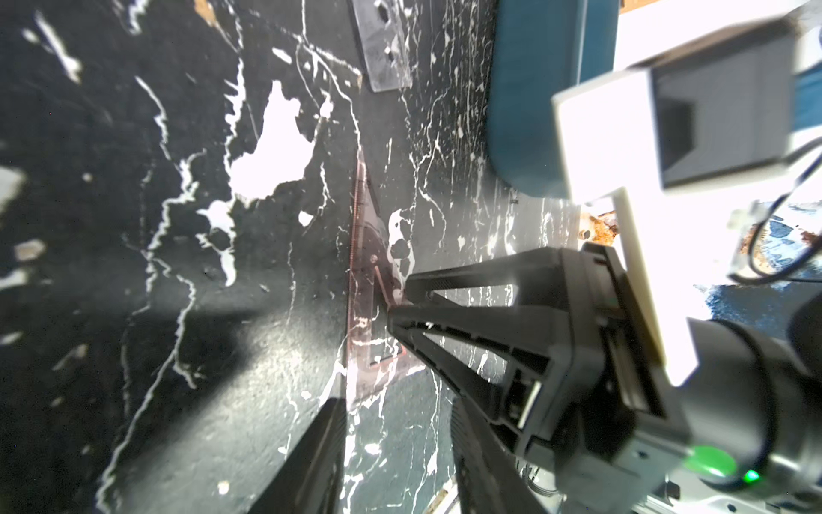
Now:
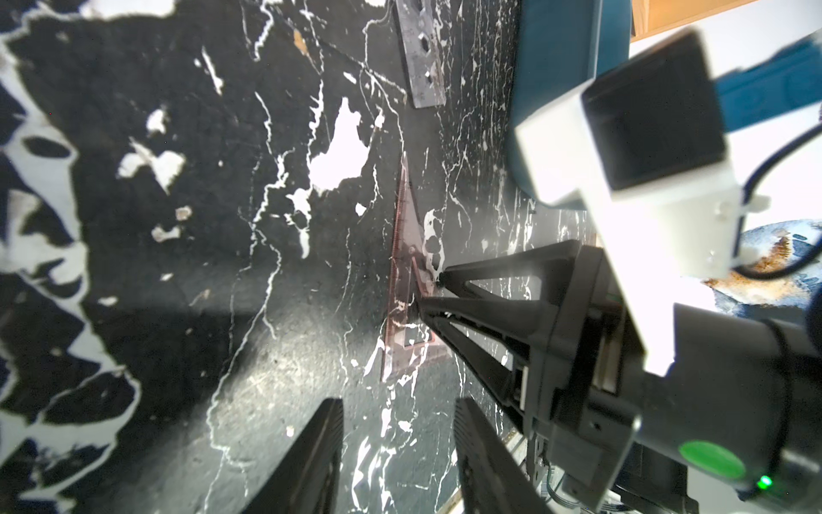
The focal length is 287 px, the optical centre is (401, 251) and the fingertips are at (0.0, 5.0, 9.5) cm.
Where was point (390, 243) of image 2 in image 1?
[346, 254]
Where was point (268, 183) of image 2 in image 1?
[168, 198]
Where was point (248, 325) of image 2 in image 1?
[152, 378]
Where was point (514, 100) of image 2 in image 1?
[494, 80]
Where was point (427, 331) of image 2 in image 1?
[396, 344]
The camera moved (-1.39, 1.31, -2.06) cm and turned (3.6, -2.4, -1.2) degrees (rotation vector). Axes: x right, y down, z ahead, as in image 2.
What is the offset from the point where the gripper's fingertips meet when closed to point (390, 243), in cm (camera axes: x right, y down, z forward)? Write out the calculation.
Match in image 1: (346, 254)
Lens distortion: small
Corrected for the turn = (346, 254) rotated by (-3.6, 2.4, 1.2) degrees = (358, 271)
Shift in x = 358 - 390 = -32 px
Pixels from centre = 358 - 401 = -43 px
Depth = (focal length * move right - pixels from centre * move ahead) / shift = (287 * (-1.39) - (-43) * (-2.06)) / (-32) = (-398.93 - 88.58) / (-32) = -487.51 / (-32) = 15.2 cm
Right of the camera = (x - centre x) * depth / focal length = (390 - 401) * 15.2 / 287 = -0.6 cm
Down from the camera = (y - centre y) * depth / focal length = (243 - 251) * 15.2 / 287 = -0.4 cm
From the fingertips = (right, down, depth) - fingertips = (-0.6, -0.4, 15.2) - (0.0, 5.0, 9.5) = (-0.6, -5.4, 5.7) cm
If I closed now, would that point be between the fingertips? no
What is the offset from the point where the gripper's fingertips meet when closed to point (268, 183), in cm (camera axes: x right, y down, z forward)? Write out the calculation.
Match in image 1: (168, 198)
Lens distortion: small
Corrected for the turn = (168, 198) rotated by (-3.6, 2.4, 1.2) degrees = (190, 213)
Shift in x = 190 - 268 = -78 px
Pixels from centre = 190 - 401 = -211 px
Depth = (focal length * move right - pixels from centre * move ahead) / shift = (287 * (-1.39) - (-211) * (-2.06)) / (-78) = (-398.93 - 434.66) / (-78) = -833.59 / (-78) = 10.7 cm
Right of the camera = (x - centre x) * depth / focal length = (268 - 401) * 10.7 / 287 = -5.0 cm
Down from the camera = (y - centre y) * depth / focal length = (183 - 251) * 10.7 / 287 = -2.5 cm
From the fingertips = (right, down, depth) - fingertips = (-5.0, -2.5, 10.7) - (0.0, 5.0, 9.5) = (-5.0, -7.5, 1.2) cm
If I closed now, would that point be between the fingertips? no
